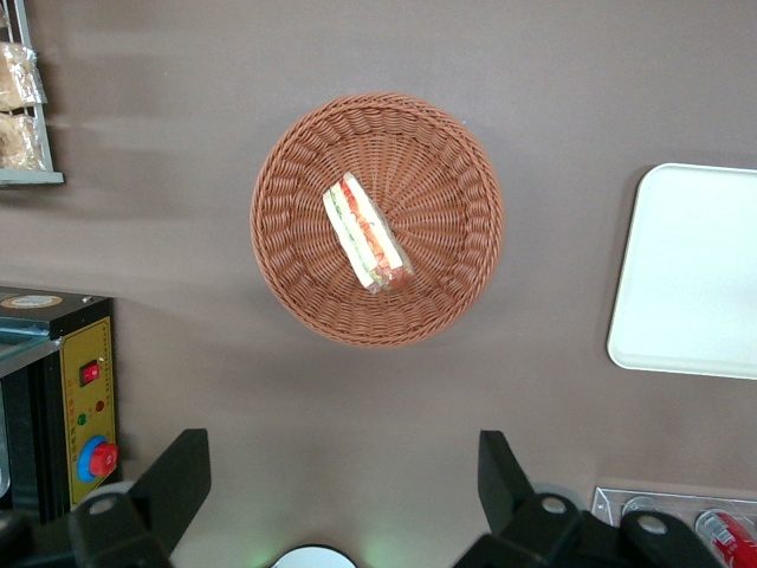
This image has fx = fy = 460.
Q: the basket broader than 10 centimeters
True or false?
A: True.
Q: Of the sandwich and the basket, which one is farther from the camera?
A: The basket.
